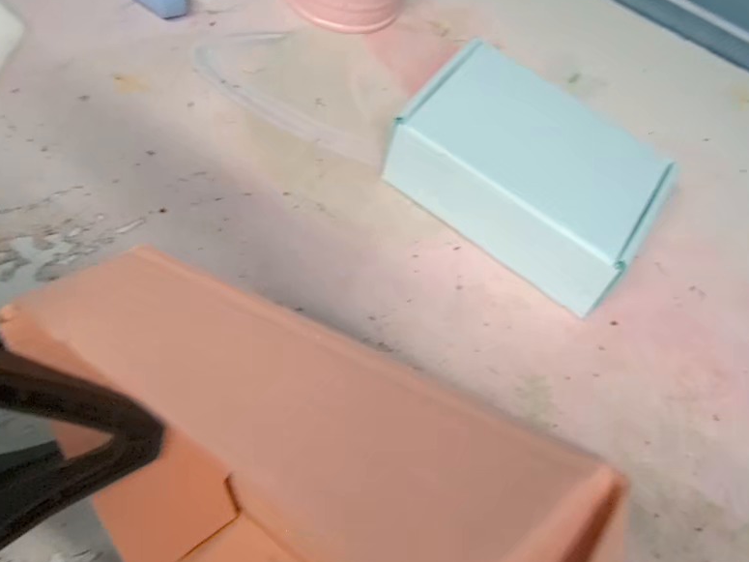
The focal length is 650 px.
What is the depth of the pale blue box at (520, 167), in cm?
37.1
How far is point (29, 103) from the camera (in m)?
0.386
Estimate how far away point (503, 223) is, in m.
0.381
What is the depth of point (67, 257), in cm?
34.1
